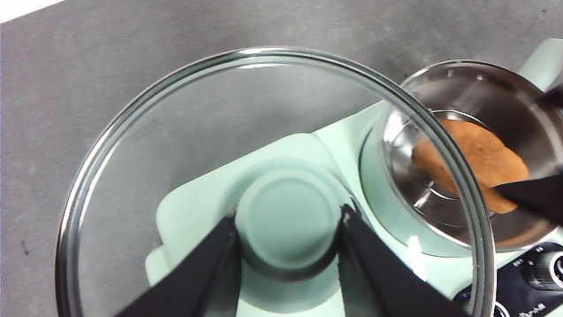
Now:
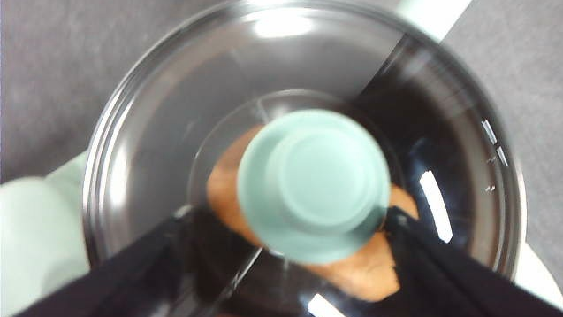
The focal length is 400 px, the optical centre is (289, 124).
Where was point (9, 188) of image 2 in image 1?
[296, 136]
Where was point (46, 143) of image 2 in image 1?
[272, 126]
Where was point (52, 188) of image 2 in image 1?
[316, 141]
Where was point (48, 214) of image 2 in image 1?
[317, 153]
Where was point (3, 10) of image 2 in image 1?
[249, 43]
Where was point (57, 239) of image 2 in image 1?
[322, 166]
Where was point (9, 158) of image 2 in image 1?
[249, 131]
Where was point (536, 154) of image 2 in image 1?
out of view
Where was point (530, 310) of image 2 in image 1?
on the gripper
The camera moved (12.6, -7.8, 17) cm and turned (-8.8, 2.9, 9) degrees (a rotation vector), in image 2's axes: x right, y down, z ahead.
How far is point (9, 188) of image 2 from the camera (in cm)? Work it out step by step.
Same point in image 1: (296, 136)
Lens distortion: small
With the camera's turn undone = (296, 136) rotated by (8.8, -2.9, -9) degrees = (273, 75)
Shift in x = 273 - 9 = 264 px
Pixels from centre = 273 - 289 = -16 px
Depth = (focal length * move right - pixels from centre * move ahead) / shift = (400 * 12.6 - (-16) * 17) / 264 = (5040 - (-272)) / 264 = 5312 / 264 = 20.1 cm
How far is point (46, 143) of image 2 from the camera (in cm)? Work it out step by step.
Same point in image 1: (272, 126)
Lens distortion: small
With the camera's turn undone = (272, 126) rotated by (8.8, -2.9, -9) degrees = (247, 69)
Shift in x = 247 - 46 = 201 px
Pixels from centre = 247 - 289 = -42 px
Depth = (focal length * move right - pixels from centre * move ahead) / shift = (400 * 12.6 - (-42) * 17) / 201 = (5040 - (-714)) / 201 = 5754 / 201 = 28.6 cm
